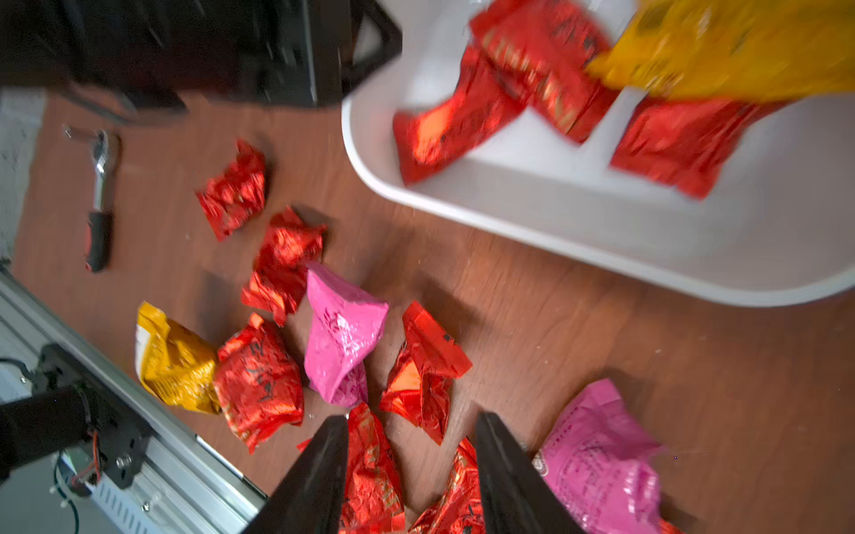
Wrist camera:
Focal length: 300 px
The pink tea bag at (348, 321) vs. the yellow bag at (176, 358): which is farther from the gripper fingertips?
the yellow bag
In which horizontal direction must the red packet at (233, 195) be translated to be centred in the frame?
right
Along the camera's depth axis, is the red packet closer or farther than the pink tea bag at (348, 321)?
farther
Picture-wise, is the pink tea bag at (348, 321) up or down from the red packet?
down
